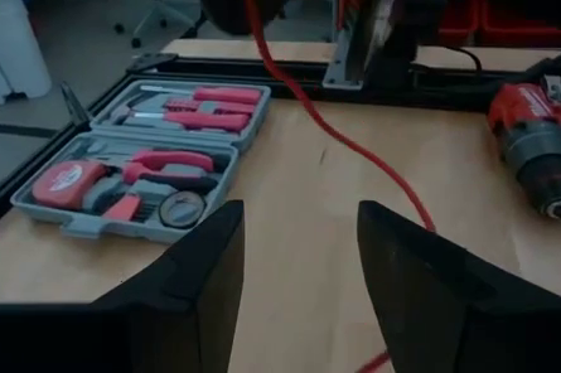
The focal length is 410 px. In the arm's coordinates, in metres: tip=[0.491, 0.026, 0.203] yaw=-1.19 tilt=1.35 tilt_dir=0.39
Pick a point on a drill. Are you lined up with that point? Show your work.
Drill: pixel (559, 145)
Spot straight below the gripper: below the image
Offset right in the image ~ 0.234 m
Offset up in the image ~ 0.211 m
Image right, in the arm's axes = (cos(yaw), sin(yaw)) = (cos(-1.19), sin(-1.19)) = (0.372, -0.928)
Image up, in the arm's axes = (-sin(yaw), cos(yaw)) = (0.928, 0.372)
Move = offset right * image right + offset up * image up = 0.234 * (0.372, -0.928) + 0.211 * (0.928, 0.372) = (0.283, -0.139) m
New position = tip + move = (0.491, 0.026) + (0.283, -0.139) = (0.774, -0.113) m
Distance to move = sqrt(0.283**2 + (-0.139)**2) = 0.315 m
Lined up (within 0.02 m)? 0.315 >= 0.02, so no
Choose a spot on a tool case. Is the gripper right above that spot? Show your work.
Tool case: pixel (105, 189)
Spot straight below the gripper: below the image
Offset right in the image ~ -0.180 m
Offset up in the image ~ 0.236 m
Image right, in the arm's axes = (cos(yaw), sin(yaw)) = (cos(-1.19), sin(-1.19)) = (0.372, -0.928)
Image up, in the arm's axes = (-sin(yaw), cos(yaw)) = (0.928, 0.372)
Move = offset right * image right + offset up * image up = -0.180 * (0.372, -0.928) + 0.236 * (0.928, 0.372) = (0.152, 0.255) m
New position = tip + move = (0.491, 0.026) + (0.152, 0.255) = (0.643, 0.281) m
Distance to move = sqrt(0.152**2 + 0.255**2) = 0.297 m
Lined up (within 0.02 m)? 0.297 >= 0.02, so no
